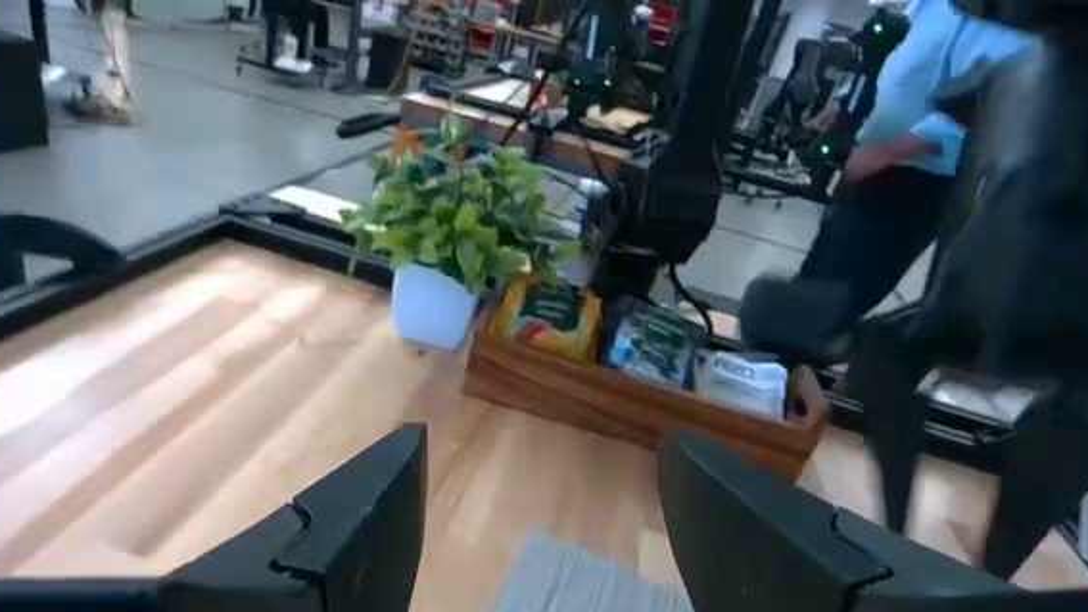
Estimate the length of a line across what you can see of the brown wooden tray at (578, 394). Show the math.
Actual span ≈ 24.3 cm
Edge pixels: (471, 351), (821, 429)
Span in pixels = √((821 - 471)² + (429 - 351)²) = 359 px
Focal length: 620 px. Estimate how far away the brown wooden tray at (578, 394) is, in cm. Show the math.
Distance from the camera = focal length · actual span / span in pixels = 620 · 24.3 / 359 = 42.0 cm
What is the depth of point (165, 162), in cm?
324.8
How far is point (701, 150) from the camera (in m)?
0.465
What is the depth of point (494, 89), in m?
1.915
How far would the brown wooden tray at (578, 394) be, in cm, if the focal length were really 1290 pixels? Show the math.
Distance from the camera = focal length · actual span / span in pixels = 1290 · 24.3 / 359 = 87.3 cm
